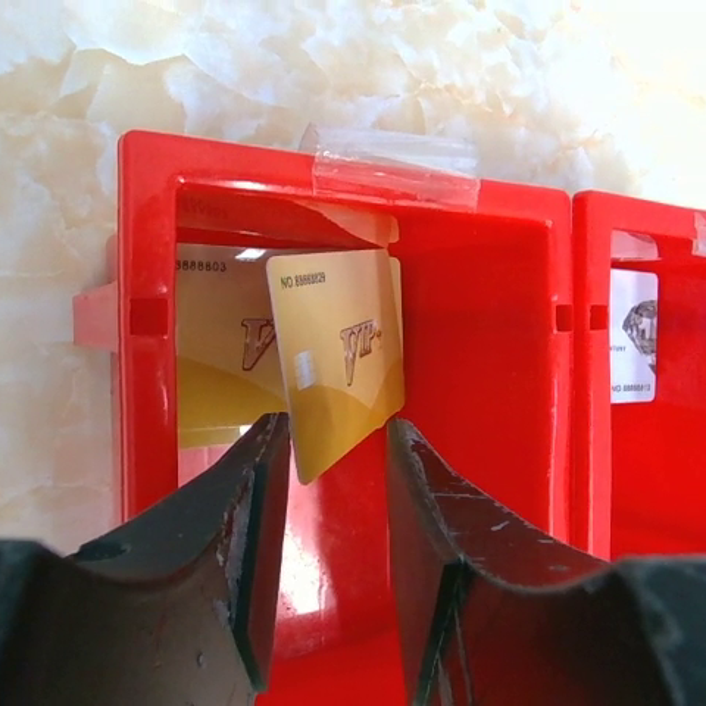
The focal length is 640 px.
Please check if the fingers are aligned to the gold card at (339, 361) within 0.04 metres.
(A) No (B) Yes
B
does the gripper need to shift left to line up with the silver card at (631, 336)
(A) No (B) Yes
A
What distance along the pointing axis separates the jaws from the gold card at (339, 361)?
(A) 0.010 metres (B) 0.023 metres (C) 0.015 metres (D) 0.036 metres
D
